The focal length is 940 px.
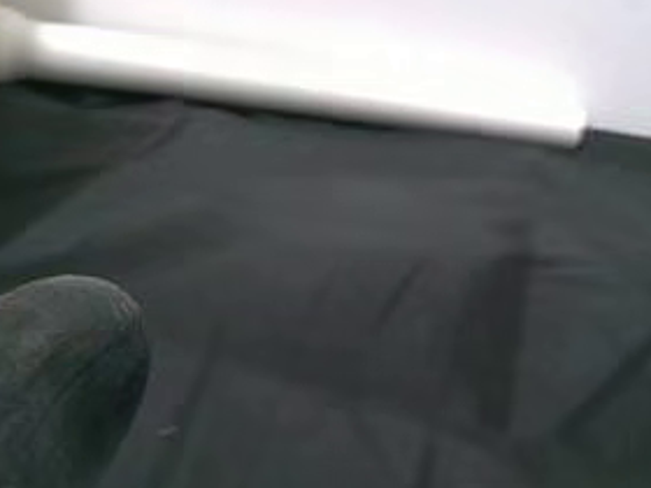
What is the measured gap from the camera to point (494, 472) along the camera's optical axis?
284 millimetres

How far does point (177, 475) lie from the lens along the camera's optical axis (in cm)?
26.9

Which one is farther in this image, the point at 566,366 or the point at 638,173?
the point at 638,173

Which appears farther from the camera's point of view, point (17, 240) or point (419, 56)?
point (419, 56)

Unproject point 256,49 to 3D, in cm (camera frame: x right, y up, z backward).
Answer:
(-4.3, 12.3, -59.0)

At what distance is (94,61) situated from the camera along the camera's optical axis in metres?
0.59

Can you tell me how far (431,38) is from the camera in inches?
22.11

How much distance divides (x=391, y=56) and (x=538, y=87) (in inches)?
3.55

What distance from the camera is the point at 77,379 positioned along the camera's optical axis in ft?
0.27

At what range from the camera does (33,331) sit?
0.269ft

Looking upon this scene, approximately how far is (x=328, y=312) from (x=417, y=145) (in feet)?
0.76

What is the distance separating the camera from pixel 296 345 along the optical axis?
1.124 feet

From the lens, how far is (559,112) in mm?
565

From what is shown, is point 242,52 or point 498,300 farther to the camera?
point 242,52

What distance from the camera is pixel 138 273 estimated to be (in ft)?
1.27

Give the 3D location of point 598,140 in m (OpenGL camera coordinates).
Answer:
(0.166, 0.063, -0.568)

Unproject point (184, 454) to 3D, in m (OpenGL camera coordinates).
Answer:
(-0.041, -0.061, -0.278)

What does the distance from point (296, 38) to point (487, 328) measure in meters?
0.28

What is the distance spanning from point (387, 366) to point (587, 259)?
0.15m

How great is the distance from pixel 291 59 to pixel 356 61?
42mm

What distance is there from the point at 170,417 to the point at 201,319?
0.07m
